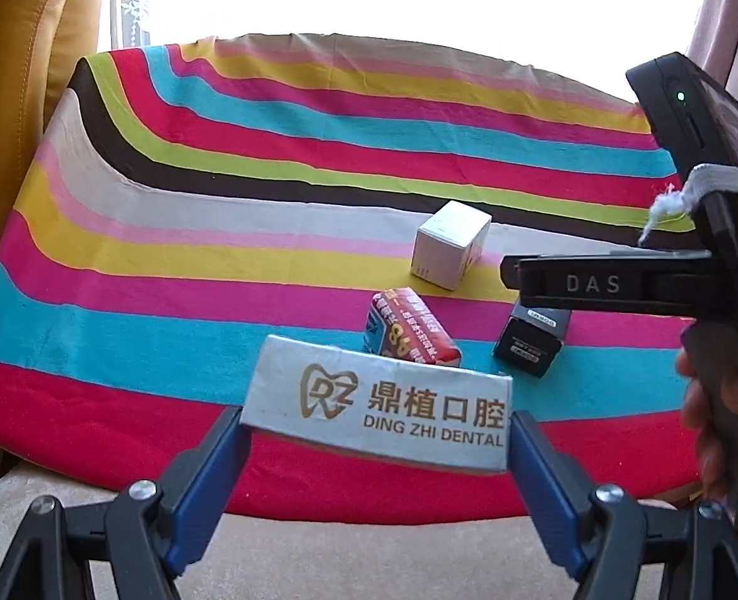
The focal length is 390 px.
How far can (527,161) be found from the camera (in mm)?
500

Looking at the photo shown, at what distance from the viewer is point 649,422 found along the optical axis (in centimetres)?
21.3

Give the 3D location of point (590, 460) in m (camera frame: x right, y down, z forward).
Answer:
(0.134, 0.097, 0.192)

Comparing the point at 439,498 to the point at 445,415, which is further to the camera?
the point at 439,498

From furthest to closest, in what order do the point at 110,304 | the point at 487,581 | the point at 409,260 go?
1. the point at 409,260
2. the point at 110,304
3. the point at 487,581

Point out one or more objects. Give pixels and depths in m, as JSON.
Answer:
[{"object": "red box", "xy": [412, 333], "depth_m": 0.202}, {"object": "striped cloth", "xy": [245, 267], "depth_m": 0.295}, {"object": "black box", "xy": [532, 344], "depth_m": 0.227}]

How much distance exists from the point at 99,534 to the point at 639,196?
0.654m

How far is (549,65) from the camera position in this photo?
54.2cm

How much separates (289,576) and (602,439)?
0.199 metres

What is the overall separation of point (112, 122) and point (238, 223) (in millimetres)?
209

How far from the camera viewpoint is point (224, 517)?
15.7 cm

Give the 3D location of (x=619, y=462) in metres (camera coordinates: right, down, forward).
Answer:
(0.157, 0.101, 0.190)

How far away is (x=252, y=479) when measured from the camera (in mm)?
173

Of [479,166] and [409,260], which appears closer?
[409,260]

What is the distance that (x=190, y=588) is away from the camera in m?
0.125

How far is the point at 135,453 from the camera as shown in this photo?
17.2 cm

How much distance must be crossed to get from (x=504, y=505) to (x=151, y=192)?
16.25 inches

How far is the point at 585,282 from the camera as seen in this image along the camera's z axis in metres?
0.131
